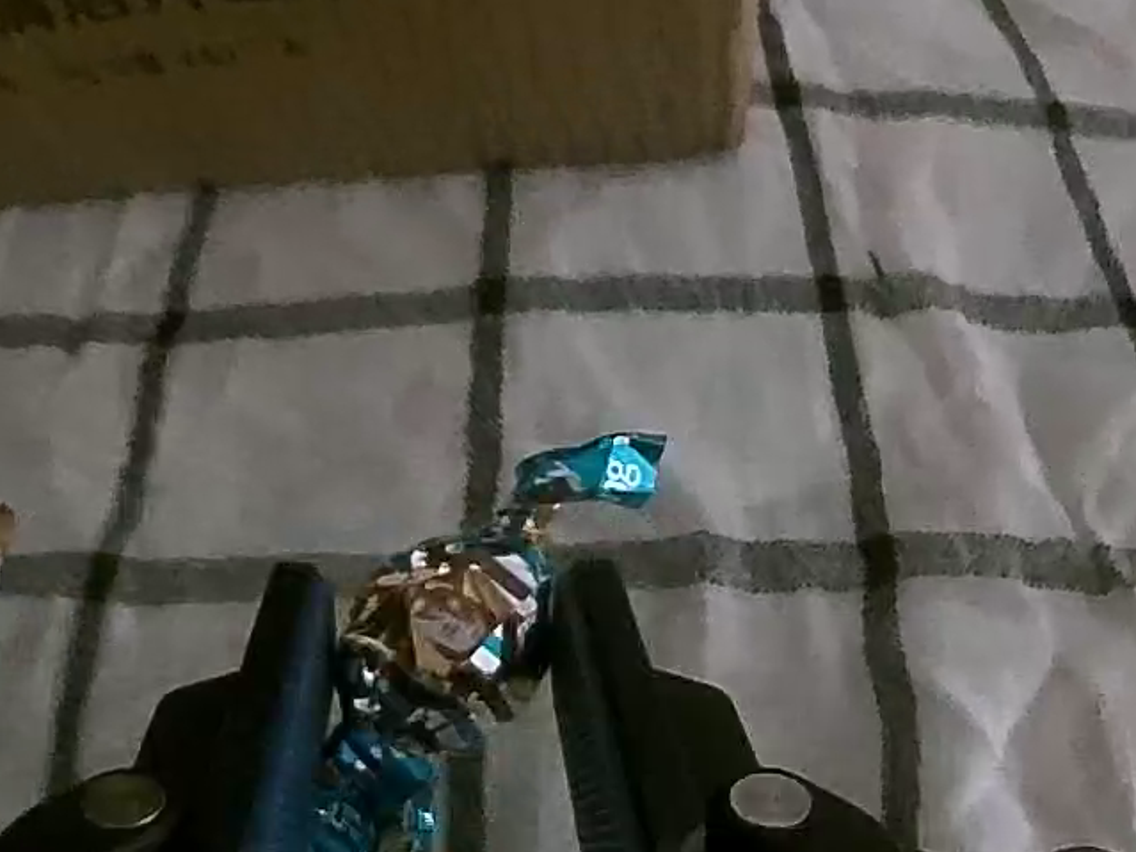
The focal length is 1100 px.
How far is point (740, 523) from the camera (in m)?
0.156
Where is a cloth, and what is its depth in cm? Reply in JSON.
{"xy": [1051, 520], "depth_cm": 14.4}
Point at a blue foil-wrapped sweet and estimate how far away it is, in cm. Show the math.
Location: (440, 641)
Edges: (362, 589), (520, 687)
Size in pixels = sqrt((520 - 362)**2 + (687 - 589)**2) = 186 px
Actual size ~ 1.9 cm
Depth = focal length * actual size / size in pixels = 1100 * 1.9 / 186 = 11.2 cm
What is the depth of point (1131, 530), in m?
0.140
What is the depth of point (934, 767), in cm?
12.4
